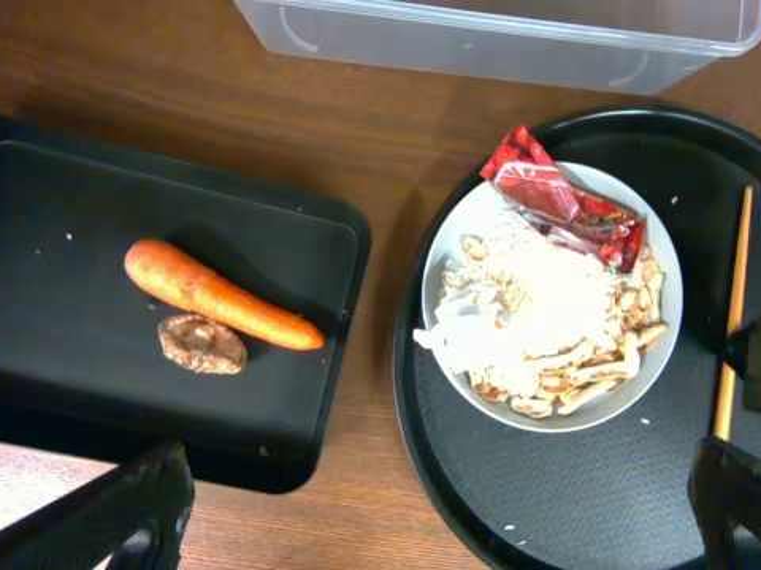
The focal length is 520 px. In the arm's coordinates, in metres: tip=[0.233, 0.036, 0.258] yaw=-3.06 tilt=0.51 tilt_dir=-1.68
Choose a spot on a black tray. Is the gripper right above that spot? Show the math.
Black tray: pixel (34, 206)
Going straight down, the gripper lands at: (404, 352)
Offset right in the picture ≈ -0.245 m
Offset up in the picture ≈ 0.095 m
Picture right, in the arm's axes = (cos(yaw), sin(yaw)) = (cos(-3.06), sin(-3.06)) = (-0.997, -0.082)
Picture up, in the arm's axes = (-sin(yaw), cos(yaw)) = (0.082, -0.997)
Move = offset right * picture right + offset up * picture up = -0.245 * (-0.997, -0.082) + 0.095 * (0.082, -0.997) = (0.252, -0.075) m
New position = tip + move = (0.233, 0.036) + (0.252, -0.075) = (0.485, -0.039) m
Length of the move = sqrt(0.252^2 + (-0.075)^2) = 0.263 m
Lined up (within 0.02 m)? 0.263 >= 0.02, so no
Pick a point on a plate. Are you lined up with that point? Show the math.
Plate: pixel (436, 268)
Going straight down, the gripper lands at: (404, 352)
Offset right in the picture ≈ 0.022 m
Offset up in the picture ≈ 0.057 m
Picture right, in the arm's axes = (cos(yaw), sin(yaw)) = (cos(-3.06), sin(-3.06)) = (-0.997, -0.082)
Picture up, in the arm's axes = (-sin(yaw), cos(yaw)) = (0.082, -0.997)
Move = offset right * picture right + offset up * picture up = 0.022 * (-0.997, -0.082) + 0.057 * (0.082, -0.997) = (-0.017, -0.059) m
New position = tip + move = (0.233, 0.036) + (-0.017, -0.059) = (0.216, -0.023) m
Length of the move = sqrt((-0.017)^2 + (-0.059)^2) = 0.061 m
Lined up (within 0.02 m)? 0.061 >= 0.02, so no
